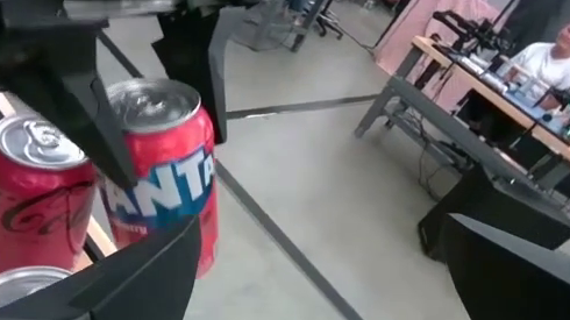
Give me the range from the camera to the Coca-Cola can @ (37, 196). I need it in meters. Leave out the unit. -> 0.22
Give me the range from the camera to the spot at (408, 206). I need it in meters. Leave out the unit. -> 2.44
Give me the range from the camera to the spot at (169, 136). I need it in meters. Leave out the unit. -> 0.18
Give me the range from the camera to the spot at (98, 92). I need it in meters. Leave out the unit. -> 0.15
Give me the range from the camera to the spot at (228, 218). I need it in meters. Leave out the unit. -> 1.67
